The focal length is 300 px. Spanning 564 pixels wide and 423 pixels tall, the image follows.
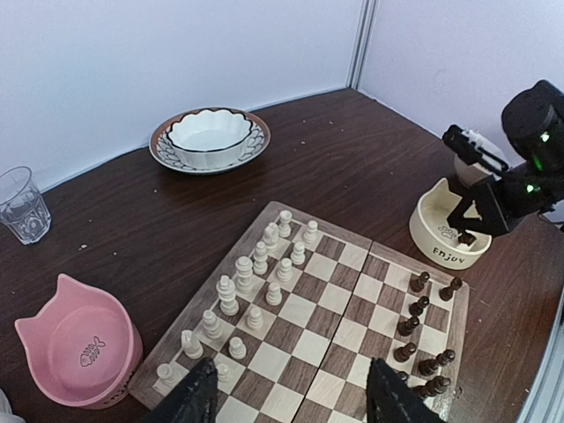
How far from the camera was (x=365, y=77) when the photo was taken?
2.624 feet

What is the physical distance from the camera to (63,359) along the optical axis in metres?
0.227

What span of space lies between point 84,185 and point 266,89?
44.4 cm

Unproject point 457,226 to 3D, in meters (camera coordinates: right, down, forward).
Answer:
(0.223, 0.009, 0.352)

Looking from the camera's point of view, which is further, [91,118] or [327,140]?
[327,140]

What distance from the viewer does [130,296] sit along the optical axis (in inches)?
11.90

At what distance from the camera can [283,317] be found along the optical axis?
282mm

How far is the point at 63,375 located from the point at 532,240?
73.8 cm

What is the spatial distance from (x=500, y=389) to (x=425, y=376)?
0.125 meters

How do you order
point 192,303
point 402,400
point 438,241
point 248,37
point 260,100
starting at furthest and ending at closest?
1. point 260,100
2. point 248,37
3. point 438,241
4. point 192,303
5. point 402,400

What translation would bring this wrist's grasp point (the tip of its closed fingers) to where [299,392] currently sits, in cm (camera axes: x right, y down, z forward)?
(0.7, 9.9, 13.9)

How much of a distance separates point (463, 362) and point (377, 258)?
167mm

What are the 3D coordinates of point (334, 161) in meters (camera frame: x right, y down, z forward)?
(0.078, -0.103, 0.516)

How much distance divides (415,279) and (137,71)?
0.537m

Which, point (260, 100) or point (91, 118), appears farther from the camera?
point (260, 100)

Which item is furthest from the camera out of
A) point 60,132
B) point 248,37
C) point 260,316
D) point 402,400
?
point 248,37

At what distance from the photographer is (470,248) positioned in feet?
1.263

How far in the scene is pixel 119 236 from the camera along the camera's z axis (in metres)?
0.358

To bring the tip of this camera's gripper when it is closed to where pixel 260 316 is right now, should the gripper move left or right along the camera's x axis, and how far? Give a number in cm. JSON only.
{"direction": "left", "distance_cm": 2.8}

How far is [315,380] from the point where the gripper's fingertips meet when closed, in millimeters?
176

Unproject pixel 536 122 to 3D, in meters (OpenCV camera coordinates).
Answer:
(0.206, -0.082, 0.180)

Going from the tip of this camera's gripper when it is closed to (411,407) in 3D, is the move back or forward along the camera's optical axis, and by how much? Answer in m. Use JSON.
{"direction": "back", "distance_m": 0.032}

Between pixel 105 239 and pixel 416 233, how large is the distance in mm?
433

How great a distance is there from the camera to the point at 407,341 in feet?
0.898

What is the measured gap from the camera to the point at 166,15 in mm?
394

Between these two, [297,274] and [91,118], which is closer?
[297,274]

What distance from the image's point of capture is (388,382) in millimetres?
74
